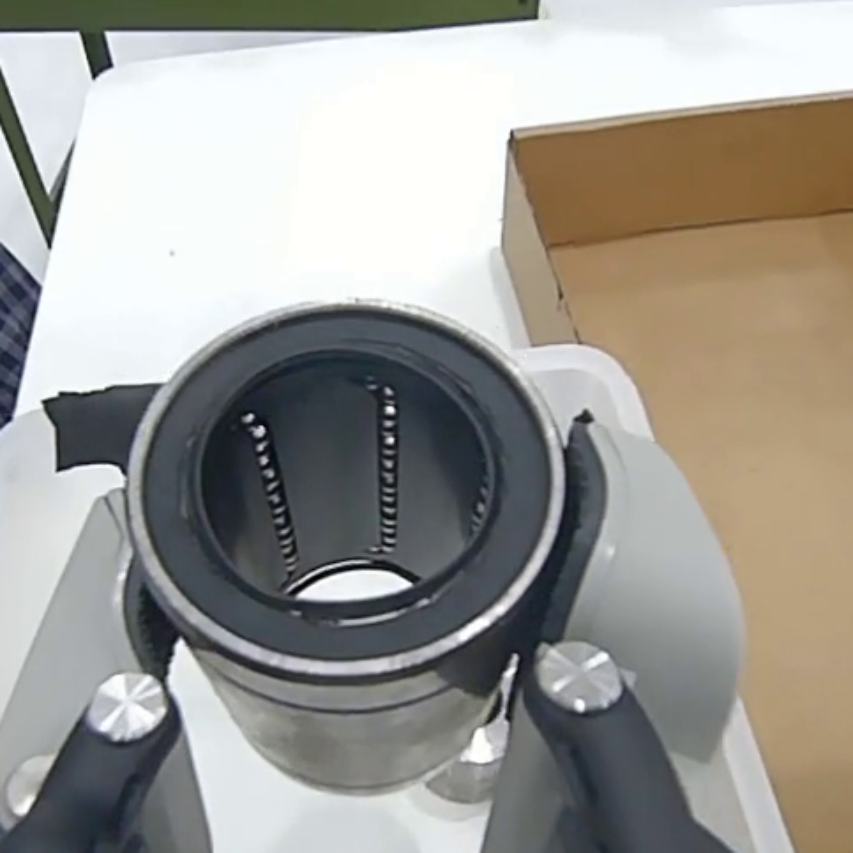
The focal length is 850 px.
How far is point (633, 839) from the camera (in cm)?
7.4
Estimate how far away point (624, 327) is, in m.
0.39
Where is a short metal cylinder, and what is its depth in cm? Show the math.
Position in the image: (384, 645)
Edges: (190, 648), (545, 406)
Apparent size = √((545 − 190)² + (648 − 406)²) = 430 px
Real size ≈ 5.3 cm
Distance = focal length × real size / apparent size = 850 × 5.3 / 430 = 10.5 cm
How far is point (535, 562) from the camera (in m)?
0.10
